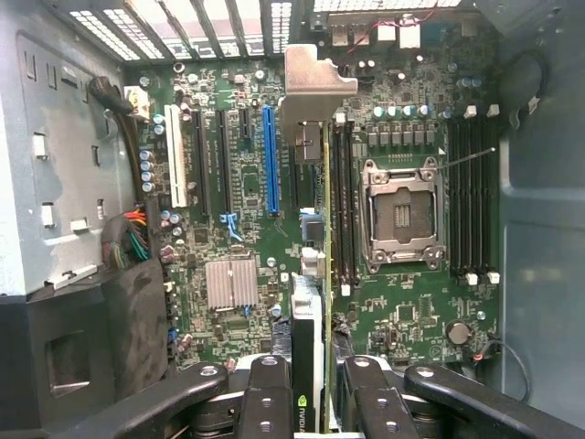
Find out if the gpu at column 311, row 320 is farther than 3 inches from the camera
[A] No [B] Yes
[B]
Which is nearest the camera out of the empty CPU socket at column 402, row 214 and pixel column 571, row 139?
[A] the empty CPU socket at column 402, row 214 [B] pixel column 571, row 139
[B]
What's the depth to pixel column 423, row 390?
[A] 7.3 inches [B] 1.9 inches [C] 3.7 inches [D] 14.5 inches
[C]
